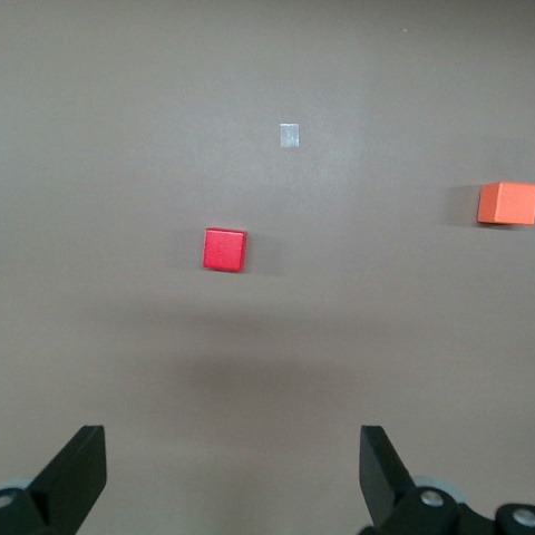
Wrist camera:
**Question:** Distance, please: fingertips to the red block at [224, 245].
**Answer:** 38.8 cm

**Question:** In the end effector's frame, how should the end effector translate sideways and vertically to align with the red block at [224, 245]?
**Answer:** left 3.6 cm, up 6.2 cm

